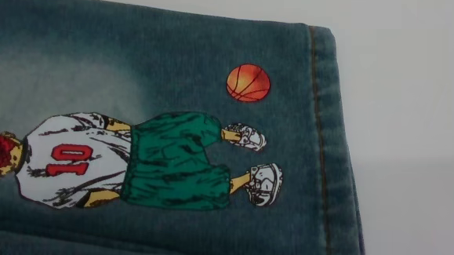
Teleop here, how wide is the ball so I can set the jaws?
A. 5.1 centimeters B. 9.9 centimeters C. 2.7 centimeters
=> C
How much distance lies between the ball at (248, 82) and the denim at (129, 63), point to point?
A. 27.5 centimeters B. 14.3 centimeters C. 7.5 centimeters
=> C
